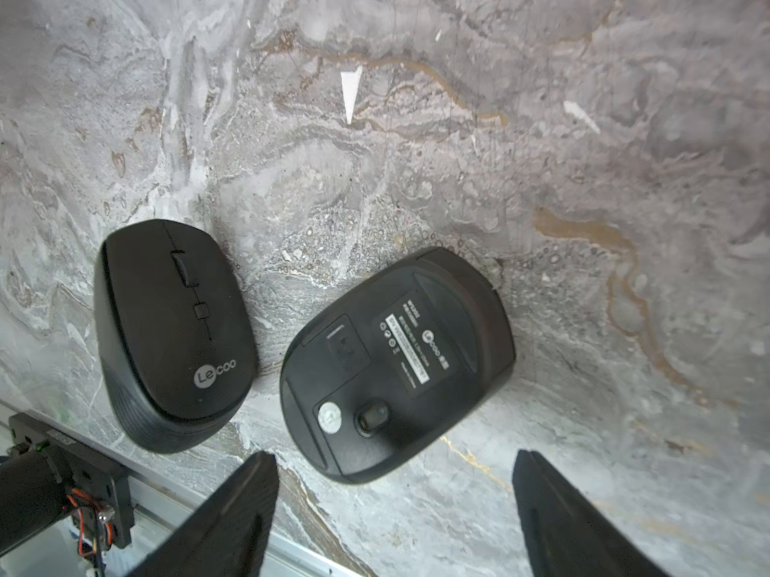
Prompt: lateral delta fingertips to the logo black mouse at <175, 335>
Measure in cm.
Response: Best guess: 9 cm to the left.

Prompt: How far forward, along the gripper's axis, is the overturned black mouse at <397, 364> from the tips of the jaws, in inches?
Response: Around 1 in to go.

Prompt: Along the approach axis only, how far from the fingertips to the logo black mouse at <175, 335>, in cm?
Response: Something like 5 cm.

